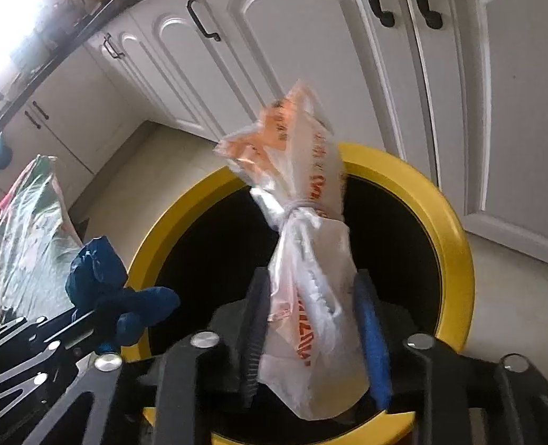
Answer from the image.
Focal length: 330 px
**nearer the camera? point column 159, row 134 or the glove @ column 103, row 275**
The glove @ column 103, row 275 sits closer.

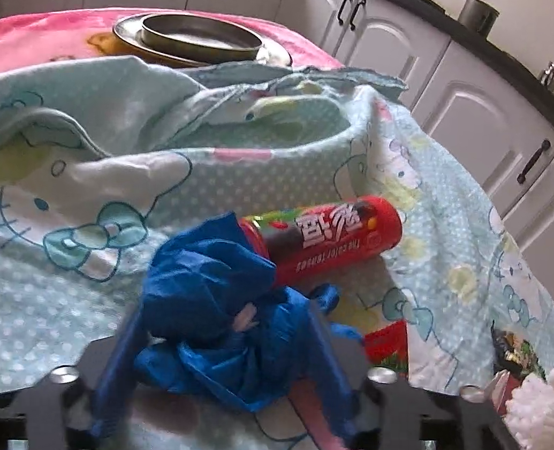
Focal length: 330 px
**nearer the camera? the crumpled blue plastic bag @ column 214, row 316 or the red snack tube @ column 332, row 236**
The crumpled blue plastic bag sits closer.

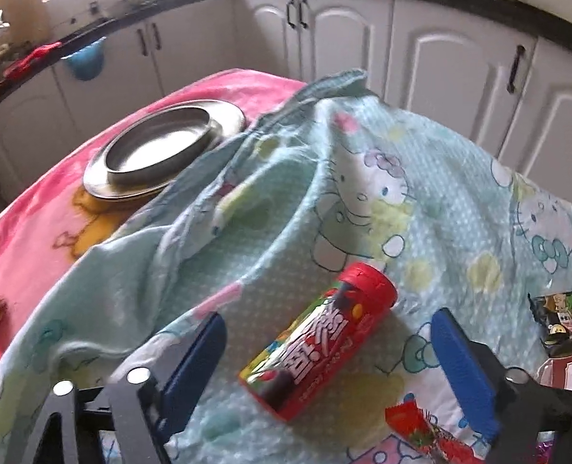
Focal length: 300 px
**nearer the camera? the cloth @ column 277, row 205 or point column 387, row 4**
The cloth @ column 277, row 205 sits closer.

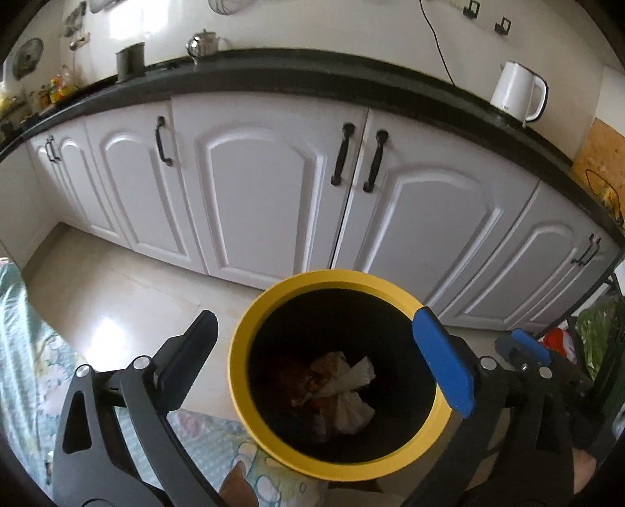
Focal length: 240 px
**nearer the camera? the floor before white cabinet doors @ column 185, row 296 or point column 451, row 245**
Point column 451, row 245 sits closer.

